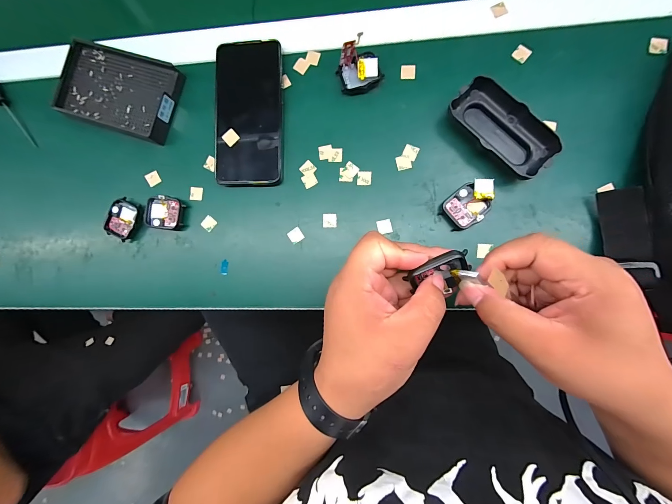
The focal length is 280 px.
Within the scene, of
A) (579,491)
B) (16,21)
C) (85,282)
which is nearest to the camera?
(579,491)

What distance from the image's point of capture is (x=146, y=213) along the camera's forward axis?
0.338 meters

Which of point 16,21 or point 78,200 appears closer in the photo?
point 78,200

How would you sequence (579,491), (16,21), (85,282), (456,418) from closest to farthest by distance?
(579,491) → (456,418) → (85,282) → (16,21)

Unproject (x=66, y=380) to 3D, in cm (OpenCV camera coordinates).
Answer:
(-56.5, 26.8, 59.4)

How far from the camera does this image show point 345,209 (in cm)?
32.0

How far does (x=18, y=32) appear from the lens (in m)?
0.561

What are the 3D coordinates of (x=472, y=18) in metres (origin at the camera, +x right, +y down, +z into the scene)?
(0.151, -0.259, 0.314)

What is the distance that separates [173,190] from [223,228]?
0.258ft

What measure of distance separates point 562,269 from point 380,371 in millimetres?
125

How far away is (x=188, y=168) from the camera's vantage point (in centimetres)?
34.4

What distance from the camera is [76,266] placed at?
0.356 m

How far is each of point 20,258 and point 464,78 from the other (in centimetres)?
58.6

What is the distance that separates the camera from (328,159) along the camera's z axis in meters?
0.325

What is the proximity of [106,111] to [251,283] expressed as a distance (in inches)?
10.77

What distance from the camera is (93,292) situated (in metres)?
0.352

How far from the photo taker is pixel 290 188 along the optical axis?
1.075 ft

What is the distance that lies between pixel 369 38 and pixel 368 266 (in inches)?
11.16

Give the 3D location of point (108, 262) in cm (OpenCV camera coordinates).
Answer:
(-28.2, 1.3, 35.1)

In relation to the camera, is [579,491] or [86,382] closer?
[579,491]

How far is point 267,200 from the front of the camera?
1.081ft

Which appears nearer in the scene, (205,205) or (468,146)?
(468,146)

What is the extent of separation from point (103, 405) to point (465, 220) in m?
0.817
